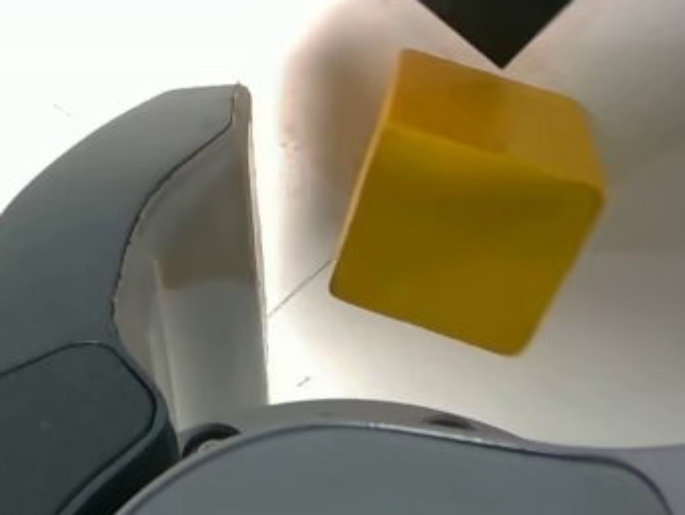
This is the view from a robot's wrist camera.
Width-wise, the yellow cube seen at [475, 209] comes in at 4cm.
